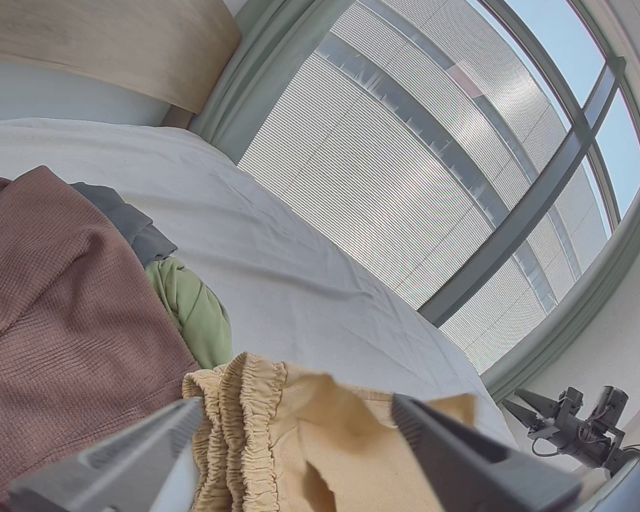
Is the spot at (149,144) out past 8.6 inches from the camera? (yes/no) yes
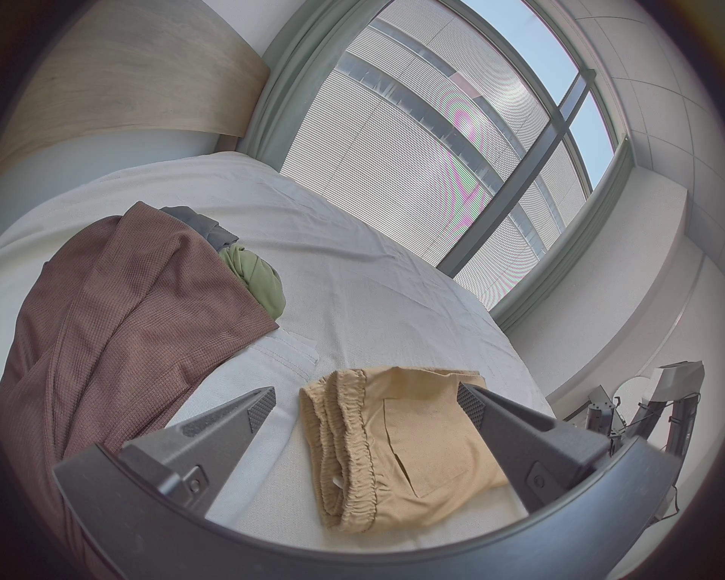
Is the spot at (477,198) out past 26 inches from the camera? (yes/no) yes
